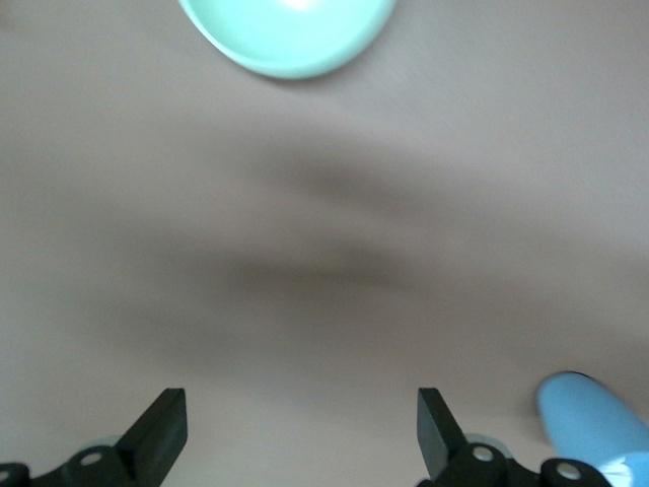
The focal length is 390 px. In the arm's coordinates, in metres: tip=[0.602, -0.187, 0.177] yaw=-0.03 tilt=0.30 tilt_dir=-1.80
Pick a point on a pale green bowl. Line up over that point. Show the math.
Pale green bowl: pixel (278, 38)
Where the gripper would land: (327, 239)
Error right in the picture ≈ -0.030 m
Error up in the picture ≈ 0.152 m
Picture right, in the arm's axes = (cos(yaw), sin(yaw)) = (cos(-0.03), sin(-0.03)) = (1.000, -0.030)
Picture up, in the arm's axes = (-sin(yaw), cos(yaw)) = (0.030, 1.000)
Move = error right × picture right + error up × picture up = -0.030 × (1.000, -0.030) + 0.152 × (0.030, 1.000) = (-0.025, 0.153) m
Target = tip + move = (0.602, -0.187) + (-0.025, 0.153) = (0.577, -0.034) m
Length of the move = √((-0.025)² + 0.153²) = 0.155 m
Lined up to begin with (within 0.02 m)? 0.155 ≥ 0.02, so no
